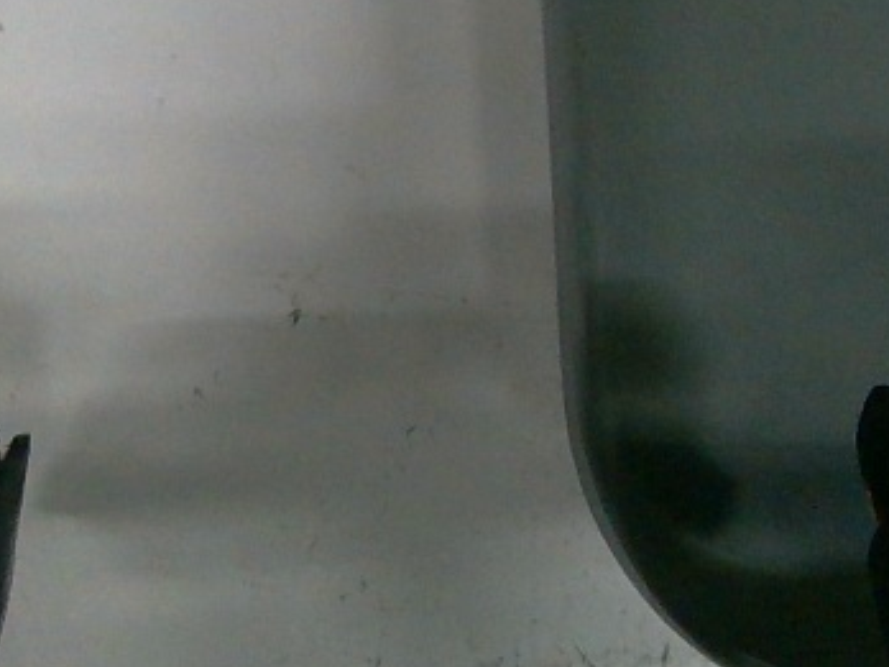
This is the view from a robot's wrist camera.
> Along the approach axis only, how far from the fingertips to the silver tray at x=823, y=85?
Around 3.5 cm to go.
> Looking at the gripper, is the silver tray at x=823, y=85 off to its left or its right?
Right, no doubt.
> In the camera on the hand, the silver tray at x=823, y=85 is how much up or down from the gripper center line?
I'd say 2.2 cm up.
